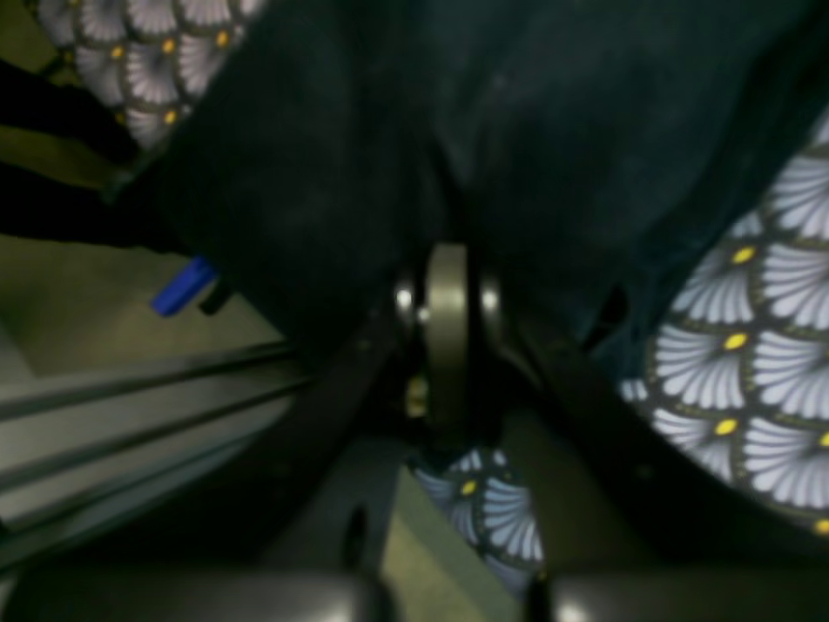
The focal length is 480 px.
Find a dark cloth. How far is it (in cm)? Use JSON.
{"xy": [562, 131], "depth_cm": 14.5}
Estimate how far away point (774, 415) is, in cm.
14.2
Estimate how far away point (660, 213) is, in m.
0.142
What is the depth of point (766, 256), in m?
0.141
